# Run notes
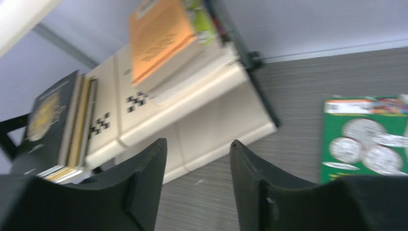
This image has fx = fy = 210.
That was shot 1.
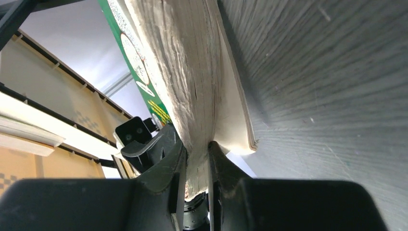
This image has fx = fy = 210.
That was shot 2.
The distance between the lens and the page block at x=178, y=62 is 11 centimetres.
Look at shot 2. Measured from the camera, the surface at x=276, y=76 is 11 centimetres away.
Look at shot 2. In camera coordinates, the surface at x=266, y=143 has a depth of 24 centimetres.
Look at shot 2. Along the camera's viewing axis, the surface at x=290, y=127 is 14 centimetres out.
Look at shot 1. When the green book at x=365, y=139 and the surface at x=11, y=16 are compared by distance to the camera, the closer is the surface at x=11, y=16.
